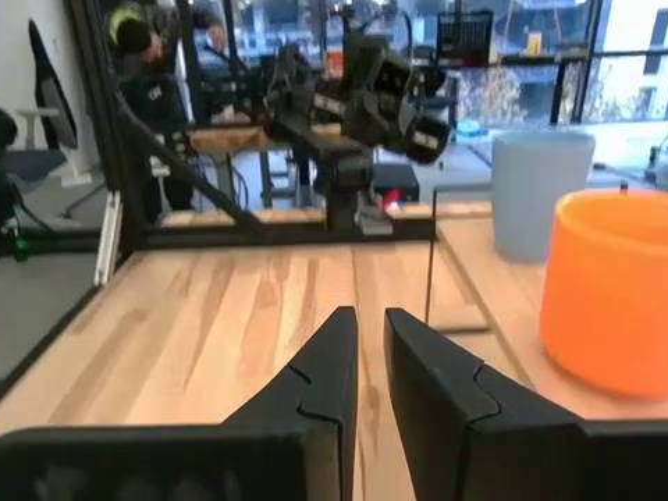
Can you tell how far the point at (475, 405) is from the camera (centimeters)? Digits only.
6.4
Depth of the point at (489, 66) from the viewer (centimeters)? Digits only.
415.7
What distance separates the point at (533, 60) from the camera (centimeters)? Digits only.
416.5
